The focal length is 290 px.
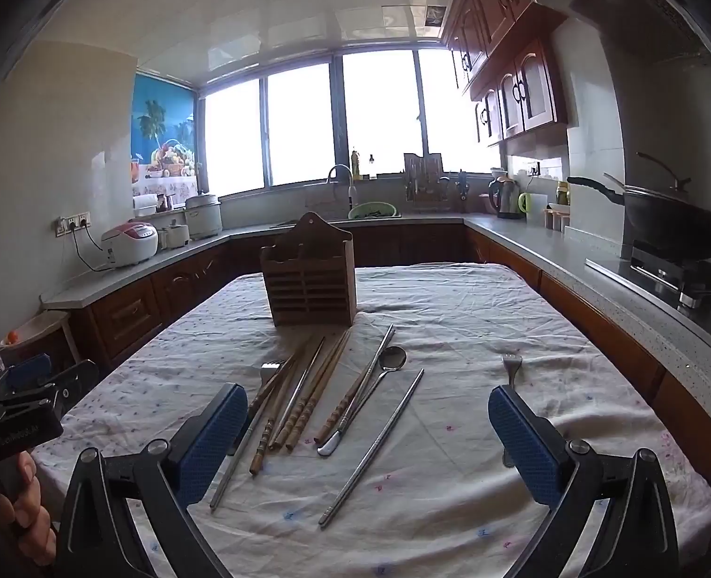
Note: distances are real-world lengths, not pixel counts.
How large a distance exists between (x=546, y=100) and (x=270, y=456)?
52.77 inches

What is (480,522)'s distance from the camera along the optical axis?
139 mm

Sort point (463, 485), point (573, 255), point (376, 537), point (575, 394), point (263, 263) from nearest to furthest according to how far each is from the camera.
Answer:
point (376, 537) < point (463, 485) < point (575, 394) < point (263, 263) < point (573, 255)

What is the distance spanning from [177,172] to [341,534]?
8.667 feet

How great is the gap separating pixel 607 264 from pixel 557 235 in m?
0.441

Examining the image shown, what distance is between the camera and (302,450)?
0.759 feet

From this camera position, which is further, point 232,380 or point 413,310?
point 413,310

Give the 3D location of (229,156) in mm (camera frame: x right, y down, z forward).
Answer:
(-1163, -1225, 2271)

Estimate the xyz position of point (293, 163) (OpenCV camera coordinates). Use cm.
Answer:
(-52.6, -106.7, 224.8)

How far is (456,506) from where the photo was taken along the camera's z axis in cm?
15.7

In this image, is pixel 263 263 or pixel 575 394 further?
pixel 263 263

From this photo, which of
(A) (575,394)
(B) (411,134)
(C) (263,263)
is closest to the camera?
(A) (575,394)

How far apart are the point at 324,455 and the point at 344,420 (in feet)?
0.156

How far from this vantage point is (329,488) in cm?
18.9

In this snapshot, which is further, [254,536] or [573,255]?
[573,255]

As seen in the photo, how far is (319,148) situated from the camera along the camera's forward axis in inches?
85.79

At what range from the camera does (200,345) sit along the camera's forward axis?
17.24 inches

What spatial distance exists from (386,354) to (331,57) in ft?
8.321

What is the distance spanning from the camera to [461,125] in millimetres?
1936

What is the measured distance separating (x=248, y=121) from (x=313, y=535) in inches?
109.13

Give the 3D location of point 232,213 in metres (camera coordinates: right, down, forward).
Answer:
(-1.063, -0.659, 2.280)

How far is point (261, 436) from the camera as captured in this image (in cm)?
24.8

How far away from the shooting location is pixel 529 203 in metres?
1.216
